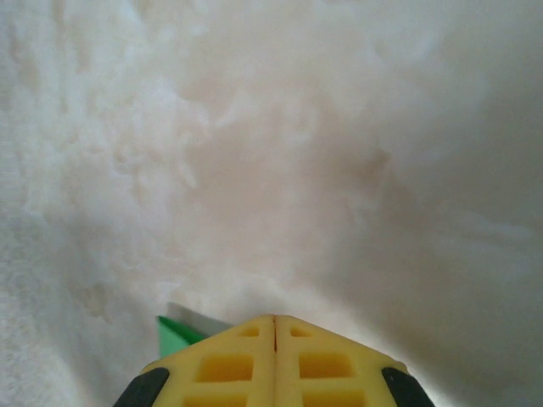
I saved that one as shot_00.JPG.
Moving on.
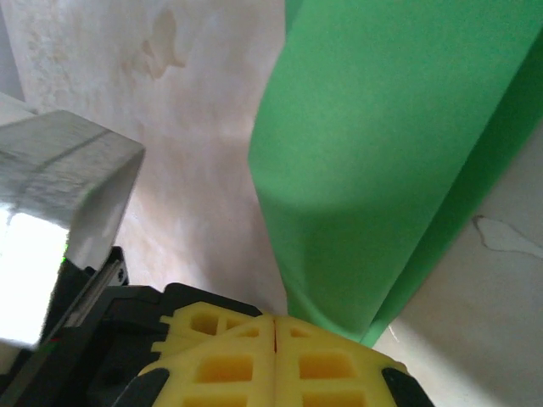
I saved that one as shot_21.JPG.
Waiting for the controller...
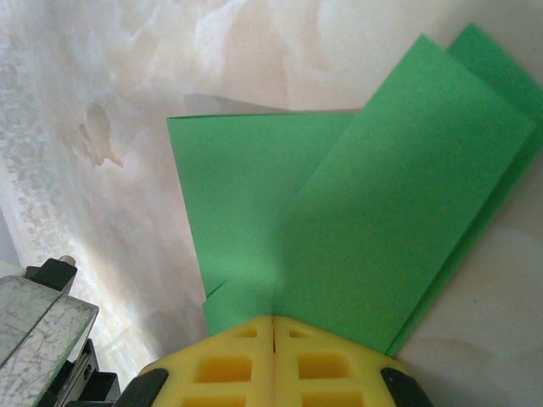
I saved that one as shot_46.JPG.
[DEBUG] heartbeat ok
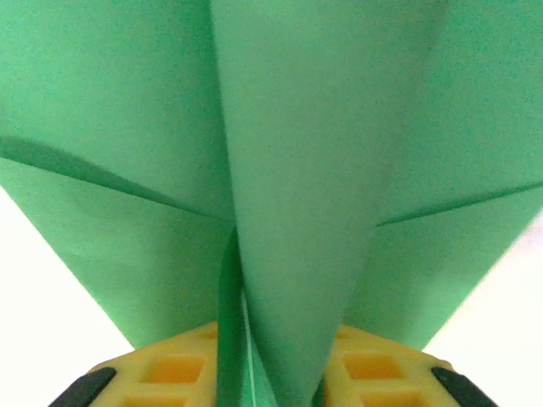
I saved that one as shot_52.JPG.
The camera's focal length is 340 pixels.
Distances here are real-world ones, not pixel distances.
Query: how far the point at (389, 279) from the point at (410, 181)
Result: About 0.028 m.
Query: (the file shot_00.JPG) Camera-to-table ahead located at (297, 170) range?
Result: About 0.109 m.
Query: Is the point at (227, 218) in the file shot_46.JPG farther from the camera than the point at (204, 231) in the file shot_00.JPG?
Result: No.
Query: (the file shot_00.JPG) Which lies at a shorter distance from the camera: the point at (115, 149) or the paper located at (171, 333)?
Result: The paper located at (171, 333).
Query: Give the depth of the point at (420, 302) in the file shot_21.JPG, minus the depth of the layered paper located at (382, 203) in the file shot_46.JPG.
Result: 0.030 m.
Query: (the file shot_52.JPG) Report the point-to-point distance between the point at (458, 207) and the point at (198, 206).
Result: About 0.072 m.
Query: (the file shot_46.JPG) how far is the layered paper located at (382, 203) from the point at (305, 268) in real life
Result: About 0.024 m.
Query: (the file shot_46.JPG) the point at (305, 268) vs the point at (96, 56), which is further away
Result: The point at (96, 56).
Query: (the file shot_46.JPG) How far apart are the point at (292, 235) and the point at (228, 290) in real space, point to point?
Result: About 0.034 m.
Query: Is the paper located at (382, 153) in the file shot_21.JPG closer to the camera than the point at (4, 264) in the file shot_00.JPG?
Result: Yes.
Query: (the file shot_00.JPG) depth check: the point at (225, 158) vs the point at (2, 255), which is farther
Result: The point at (2, 255).
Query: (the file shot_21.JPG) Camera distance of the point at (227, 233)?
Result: About 0.153 m.
